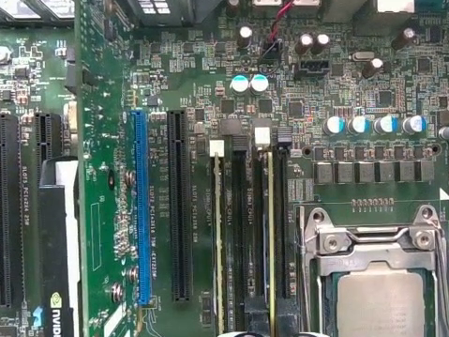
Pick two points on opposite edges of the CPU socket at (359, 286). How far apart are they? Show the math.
Actual size ≈ 7.6 cm
Opposite edges: (300, 287), (448, 285)
Size in the image = √((448 - 300)² + (287 - 285)²) = 148 px
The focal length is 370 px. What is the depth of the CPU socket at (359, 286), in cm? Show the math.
Depth = focal length · actual size / size in the image = 370 · 7.6 / 148 = 19.0 cm
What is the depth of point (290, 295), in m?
0.183
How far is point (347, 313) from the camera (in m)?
0.180
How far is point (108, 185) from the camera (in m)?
0.131
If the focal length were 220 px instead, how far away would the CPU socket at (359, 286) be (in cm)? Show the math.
Depth = focal length · actual size / size in the image = 220 · 7.6 / 148 = 11.3 cm
